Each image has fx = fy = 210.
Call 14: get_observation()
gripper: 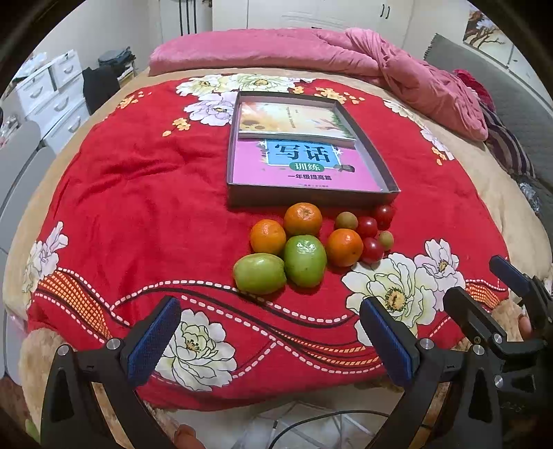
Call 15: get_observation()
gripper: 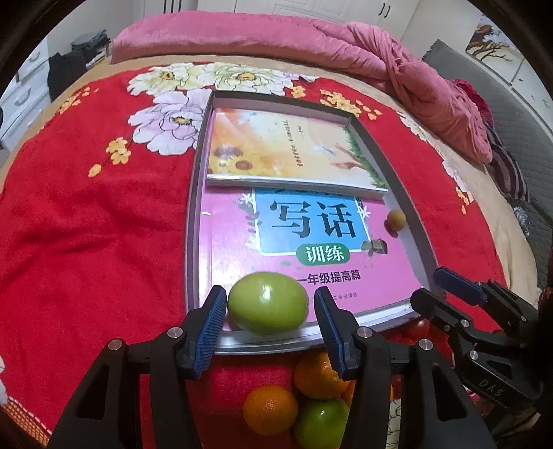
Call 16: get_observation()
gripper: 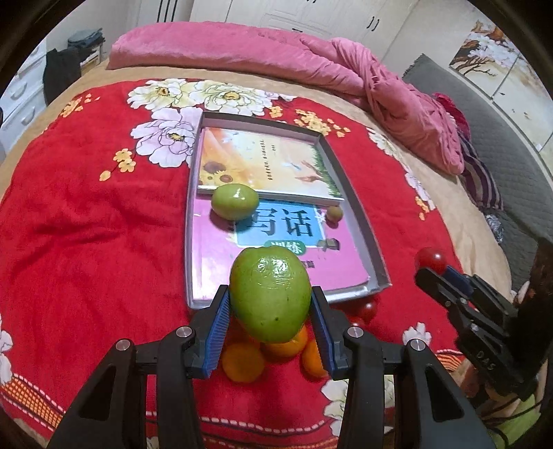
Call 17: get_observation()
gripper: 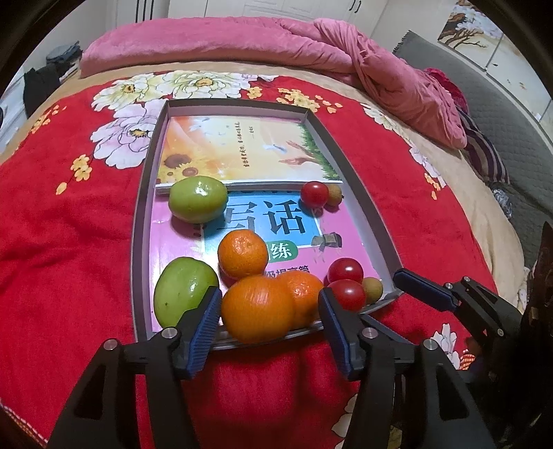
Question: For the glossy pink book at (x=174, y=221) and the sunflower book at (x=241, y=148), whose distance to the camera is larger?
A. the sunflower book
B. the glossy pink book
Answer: A

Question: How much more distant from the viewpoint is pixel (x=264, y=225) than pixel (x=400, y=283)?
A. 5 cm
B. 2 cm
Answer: A

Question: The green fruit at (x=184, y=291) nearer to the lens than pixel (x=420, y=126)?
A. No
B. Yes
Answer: B

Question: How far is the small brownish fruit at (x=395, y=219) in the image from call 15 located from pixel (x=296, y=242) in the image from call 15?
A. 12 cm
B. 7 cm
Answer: A

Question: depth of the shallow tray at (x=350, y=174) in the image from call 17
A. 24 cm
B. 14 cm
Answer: A

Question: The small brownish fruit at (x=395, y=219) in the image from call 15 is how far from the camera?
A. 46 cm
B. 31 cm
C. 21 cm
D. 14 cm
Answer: C

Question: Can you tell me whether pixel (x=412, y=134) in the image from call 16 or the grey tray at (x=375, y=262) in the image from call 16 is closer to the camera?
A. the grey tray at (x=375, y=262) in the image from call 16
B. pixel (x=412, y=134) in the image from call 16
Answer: A

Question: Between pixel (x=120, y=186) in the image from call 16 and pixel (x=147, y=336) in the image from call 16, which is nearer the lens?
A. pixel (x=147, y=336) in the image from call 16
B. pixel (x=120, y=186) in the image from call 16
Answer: A

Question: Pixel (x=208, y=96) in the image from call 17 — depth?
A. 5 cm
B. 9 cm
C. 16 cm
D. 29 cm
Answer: D

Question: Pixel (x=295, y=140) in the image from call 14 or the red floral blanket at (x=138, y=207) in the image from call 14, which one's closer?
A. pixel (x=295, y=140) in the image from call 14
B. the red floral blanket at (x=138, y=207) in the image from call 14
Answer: B

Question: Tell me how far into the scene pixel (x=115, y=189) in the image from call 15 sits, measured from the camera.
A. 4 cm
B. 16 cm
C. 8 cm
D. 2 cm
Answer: B

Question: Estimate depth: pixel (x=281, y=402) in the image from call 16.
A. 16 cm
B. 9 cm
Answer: A

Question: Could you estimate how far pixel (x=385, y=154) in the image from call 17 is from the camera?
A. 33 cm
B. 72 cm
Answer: A

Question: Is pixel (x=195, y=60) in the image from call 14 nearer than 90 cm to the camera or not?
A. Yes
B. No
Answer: A

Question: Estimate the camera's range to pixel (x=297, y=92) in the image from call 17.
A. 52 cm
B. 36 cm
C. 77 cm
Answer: B

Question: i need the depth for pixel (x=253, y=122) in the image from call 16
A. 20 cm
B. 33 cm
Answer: B

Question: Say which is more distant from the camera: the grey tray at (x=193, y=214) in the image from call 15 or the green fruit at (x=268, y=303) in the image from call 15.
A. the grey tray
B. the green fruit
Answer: A

